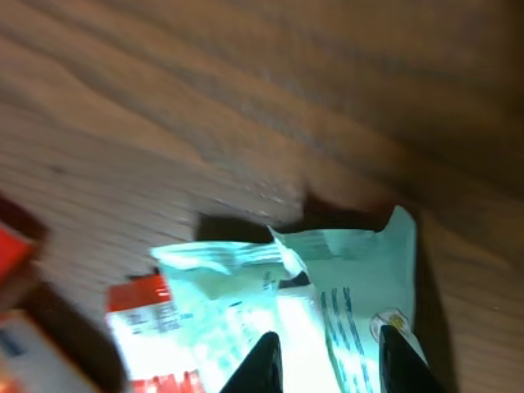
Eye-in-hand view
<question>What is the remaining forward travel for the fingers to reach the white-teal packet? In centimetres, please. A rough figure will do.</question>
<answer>3 centimeters</answer>
